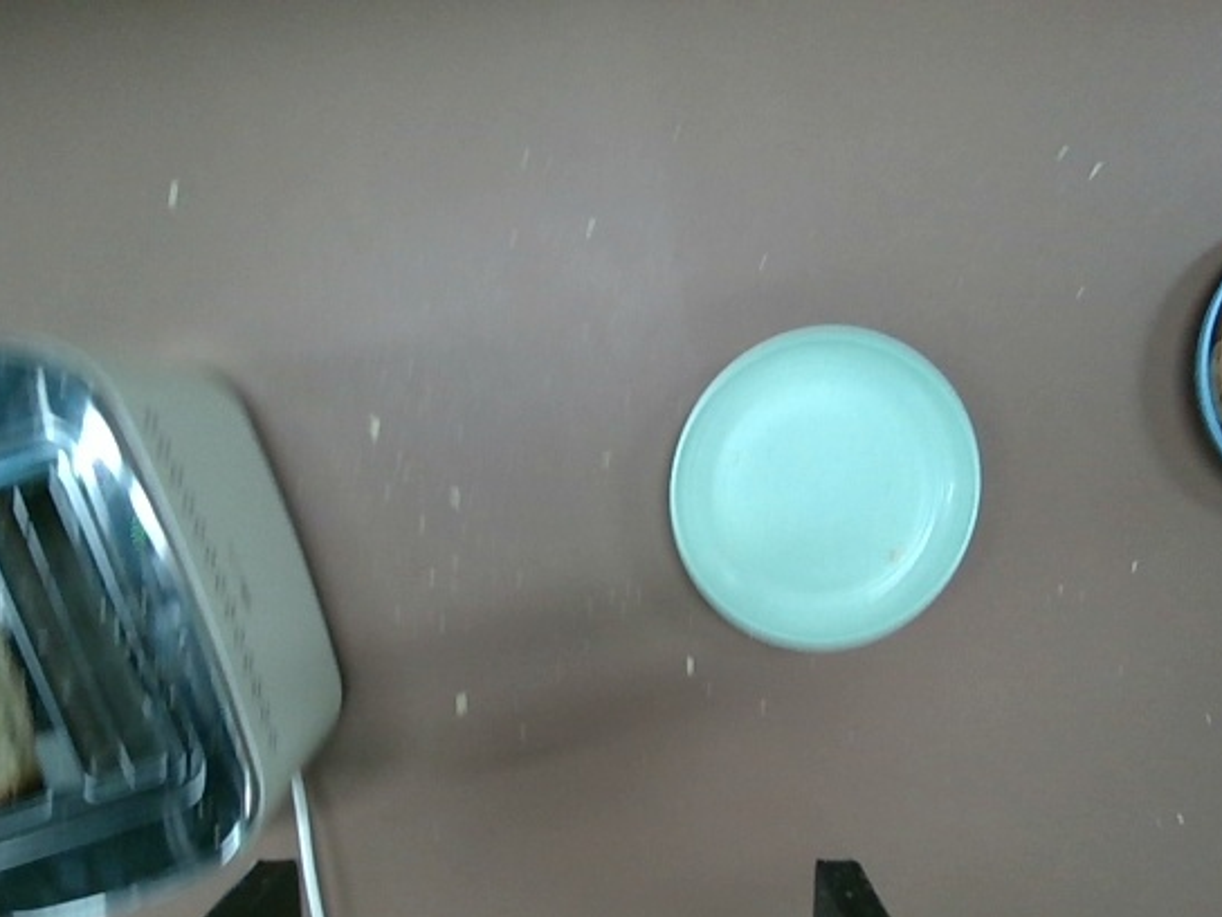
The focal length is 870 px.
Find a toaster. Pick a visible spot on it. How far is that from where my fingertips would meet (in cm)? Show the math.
Where the fingertips would meet: at (561, 878), depth ≈ 16.4 cm
Toaster: at (230, 652), depth ≈ 39.1 cm
Forward = object depth − fingertip depth = 39.1 − 16.4 = 22.7 cm
Right of the fingertips ≈ -16.4 cm
Down from the fingertips ≈ -1.5 cm
Straight-line distance = √(forward² + right² + down²) = √(22.7² + (-16.4)² + (-1.5)²) = 28.0 cm
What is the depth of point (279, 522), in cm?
51.0
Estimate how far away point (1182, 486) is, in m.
0.583
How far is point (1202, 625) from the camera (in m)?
0.598
